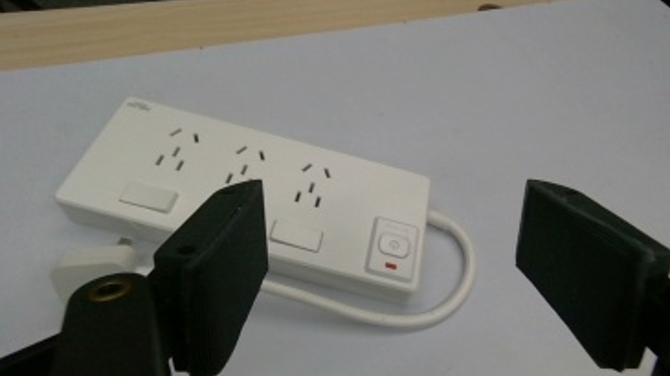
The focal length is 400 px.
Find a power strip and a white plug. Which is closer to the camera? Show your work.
Power strip: at (346, 208), depth ≈ 24.8 cm
White plug: at (87, 263), depth ≈ 19.2 cm
Depths: 19.2 < 24.8
Answer: white plug
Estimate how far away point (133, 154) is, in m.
0.241
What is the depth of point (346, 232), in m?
0.240
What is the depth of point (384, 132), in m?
0.317
